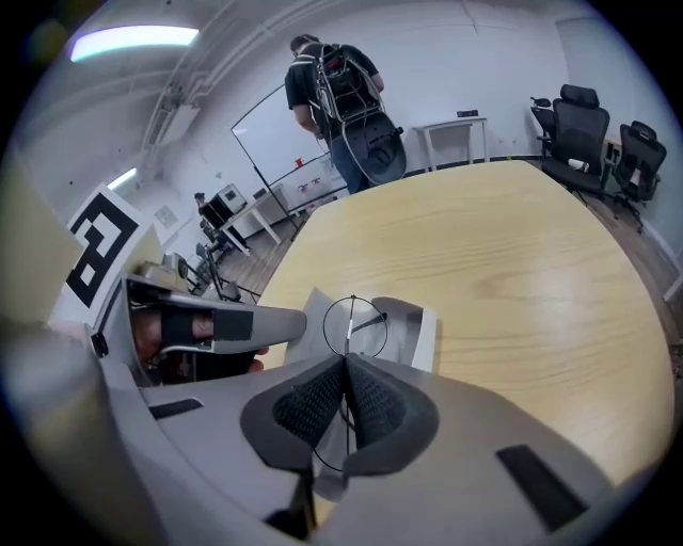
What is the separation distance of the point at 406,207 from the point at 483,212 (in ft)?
0.450

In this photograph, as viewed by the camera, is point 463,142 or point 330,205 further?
point 463,142

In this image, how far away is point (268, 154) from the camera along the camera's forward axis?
65.51 inches

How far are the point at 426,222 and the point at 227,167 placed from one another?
3.903 m

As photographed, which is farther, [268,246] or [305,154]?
[268,246]

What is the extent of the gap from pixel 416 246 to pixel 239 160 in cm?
367.6

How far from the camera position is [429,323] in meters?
0.128

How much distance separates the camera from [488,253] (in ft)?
0.500

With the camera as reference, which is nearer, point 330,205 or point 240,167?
point 330,205

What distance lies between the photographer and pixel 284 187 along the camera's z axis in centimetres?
270.5

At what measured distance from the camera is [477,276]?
0.472ft

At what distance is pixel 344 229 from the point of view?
0.330m

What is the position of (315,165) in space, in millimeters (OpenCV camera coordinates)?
(-474, -1769, 2326)

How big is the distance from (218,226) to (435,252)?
127.18 inches

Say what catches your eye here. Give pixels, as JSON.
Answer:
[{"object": "thin wire-framed glasses", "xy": [353, 324]}, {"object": "open case", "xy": [415, 321]}, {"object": "backpack", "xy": [339, 92]}]

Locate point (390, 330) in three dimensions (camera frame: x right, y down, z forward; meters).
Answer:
(0.046, 0.056, 0.156)

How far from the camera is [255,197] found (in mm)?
2330

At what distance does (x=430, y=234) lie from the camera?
213 millimetres
